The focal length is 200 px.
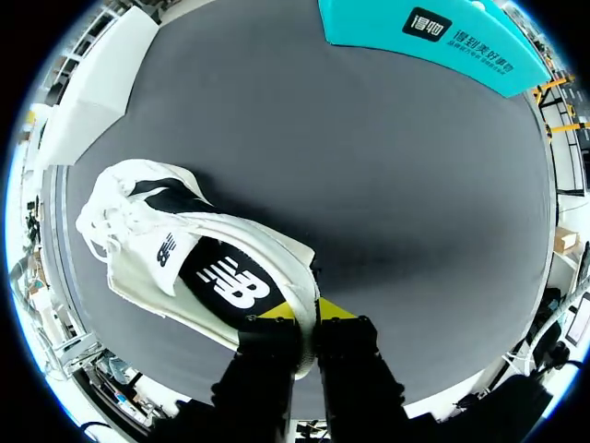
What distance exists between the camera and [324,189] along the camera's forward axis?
20.6cm

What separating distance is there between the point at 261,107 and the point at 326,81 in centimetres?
8.7

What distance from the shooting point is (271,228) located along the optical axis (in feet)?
0.700

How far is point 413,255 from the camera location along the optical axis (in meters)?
0.212

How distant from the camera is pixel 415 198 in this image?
20.4 cm

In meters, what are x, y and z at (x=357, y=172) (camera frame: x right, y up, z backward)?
(0.053, 0.060, -0.203)

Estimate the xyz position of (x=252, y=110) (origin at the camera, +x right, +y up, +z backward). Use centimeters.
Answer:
(-6.9, 14.1, -19.7)

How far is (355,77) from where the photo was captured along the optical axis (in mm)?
187

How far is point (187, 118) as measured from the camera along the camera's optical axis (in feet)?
0.654

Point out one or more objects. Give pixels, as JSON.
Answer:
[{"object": "shoe", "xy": [198, 269]}]

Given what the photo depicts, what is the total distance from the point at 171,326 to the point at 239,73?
1.347 ft

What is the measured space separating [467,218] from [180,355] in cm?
54.4

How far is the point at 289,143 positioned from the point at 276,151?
0.059ft

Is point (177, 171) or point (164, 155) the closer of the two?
point (177, 171)

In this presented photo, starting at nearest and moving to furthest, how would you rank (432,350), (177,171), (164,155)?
(177,171), (164,155), (432,350)

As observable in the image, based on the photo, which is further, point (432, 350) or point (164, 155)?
point (432, 350)

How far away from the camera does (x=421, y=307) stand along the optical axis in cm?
22.1

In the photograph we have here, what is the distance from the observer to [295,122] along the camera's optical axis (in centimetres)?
19.8
